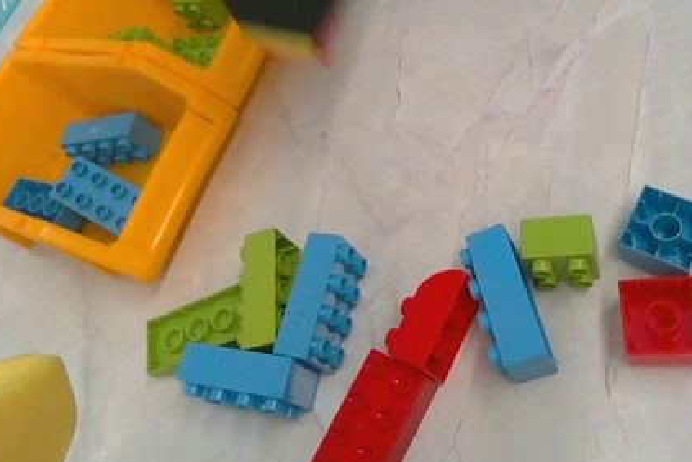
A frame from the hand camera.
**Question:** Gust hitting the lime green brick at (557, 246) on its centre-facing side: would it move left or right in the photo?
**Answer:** right

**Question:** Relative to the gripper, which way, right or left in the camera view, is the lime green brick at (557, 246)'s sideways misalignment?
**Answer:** right

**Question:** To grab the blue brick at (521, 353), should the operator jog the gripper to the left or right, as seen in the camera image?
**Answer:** right

